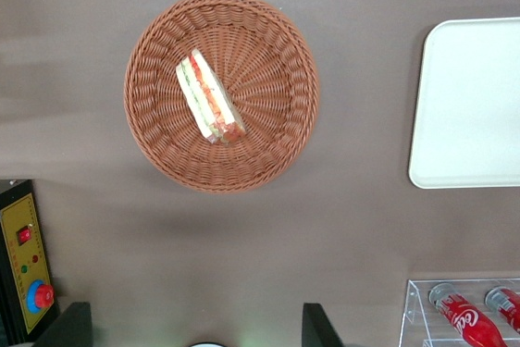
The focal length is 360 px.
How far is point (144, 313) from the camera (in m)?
0.731
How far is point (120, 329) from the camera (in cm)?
74.6
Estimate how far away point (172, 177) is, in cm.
58.2
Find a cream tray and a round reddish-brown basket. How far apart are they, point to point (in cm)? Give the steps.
Cream tray: pixel (474, 105), depth ≈ 57.8 cm
Round reddish-brown basket: pixel (159, 142), depth ≈ 59.0 cm
Offset across the image ≈ 51.5 cm
Depth offset = 59.0 − 57.8 = 1.2 cm
Total distance = √(offset across the image² + depth offset²) = √(51.5² + 1.2²) = 51.5 cm
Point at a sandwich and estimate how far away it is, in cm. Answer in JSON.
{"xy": [210, 101], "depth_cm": 49.4}
